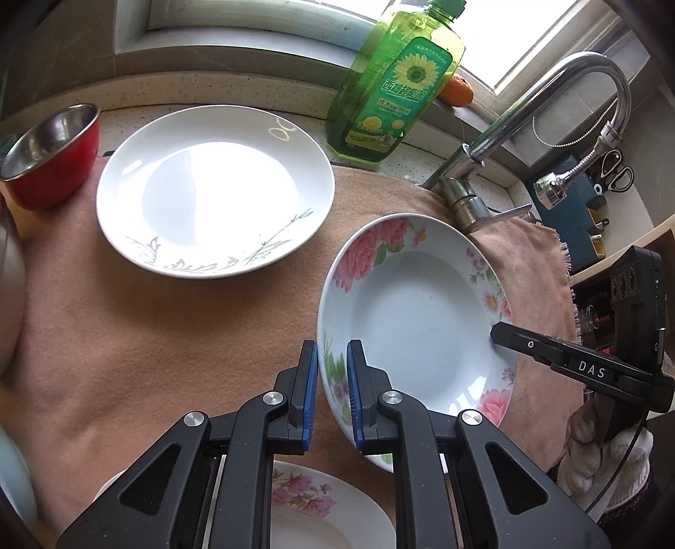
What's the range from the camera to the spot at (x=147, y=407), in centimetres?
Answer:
11 centimetres
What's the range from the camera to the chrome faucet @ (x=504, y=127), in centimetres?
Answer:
19 centimetres
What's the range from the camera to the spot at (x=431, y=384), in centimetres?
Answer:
17 centimetres
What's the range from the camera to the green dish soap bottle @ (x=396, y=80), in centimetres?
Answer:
19 centimetres
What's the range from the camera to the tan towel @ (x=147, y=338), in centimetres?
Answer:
12 centimetres
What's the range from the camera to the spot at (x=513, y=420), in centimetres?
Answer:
21 centimetres
